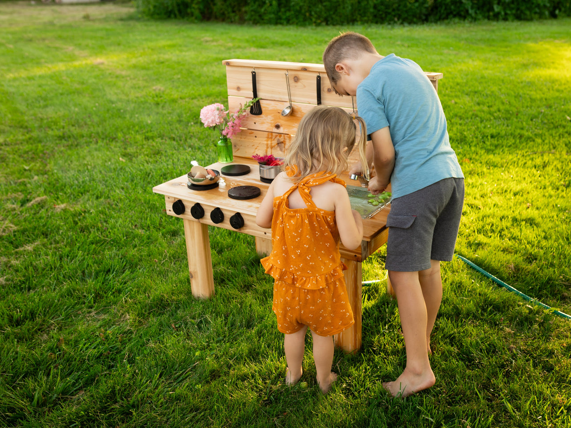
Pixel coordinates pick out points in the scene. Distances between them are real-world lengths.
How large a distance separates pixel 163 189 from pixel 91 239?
51.9 inches

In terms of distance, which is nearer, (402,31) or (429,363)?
(429,363)

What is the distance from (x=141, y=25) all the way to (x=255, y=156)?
1636 cm

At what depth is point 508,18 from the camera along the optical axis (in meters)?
14.0

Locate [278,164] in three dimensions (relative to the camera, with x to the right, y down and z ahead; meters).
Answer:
(-0.04, -0.30, 2.88)

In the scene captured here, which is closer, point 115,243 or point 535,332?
point 535,332

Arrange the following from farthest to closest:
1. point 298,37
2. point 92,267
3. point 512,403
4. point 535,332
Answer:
point 298,37, point 92,267, point 535,332, point 512,403

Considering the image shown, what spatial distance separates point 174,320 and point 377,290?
1308mm

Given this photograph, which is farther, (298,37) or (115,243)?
(298,37)

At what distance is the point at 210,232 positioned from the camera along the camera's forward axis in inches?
155

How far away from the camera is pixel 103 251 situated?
3.70m

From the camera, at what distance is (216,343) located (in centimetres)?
271

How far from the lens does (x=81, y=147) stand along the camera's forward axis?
19.5 ft

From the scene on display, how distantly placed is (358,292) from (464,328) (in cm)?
73

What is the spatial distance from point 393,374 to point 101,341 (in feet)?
5.41

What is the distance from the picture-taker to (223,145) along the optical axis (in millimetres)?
3221

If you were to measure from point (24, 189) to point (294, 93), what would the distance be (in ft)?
10.5

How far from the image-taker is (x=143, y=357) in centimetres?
264

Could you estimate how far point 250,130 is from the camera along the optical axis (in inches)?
132

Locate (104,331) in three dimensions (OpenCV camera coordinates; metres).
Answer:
(-1.08, 0.70, 2.86)

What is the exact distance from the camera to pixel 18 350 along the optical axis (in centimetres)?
265

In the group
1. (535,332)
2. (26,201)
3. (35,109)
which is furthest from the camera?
(35,109)

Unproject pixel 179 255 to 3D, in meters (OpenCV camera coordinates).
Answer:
(-0.81, 0.32, 3.66)
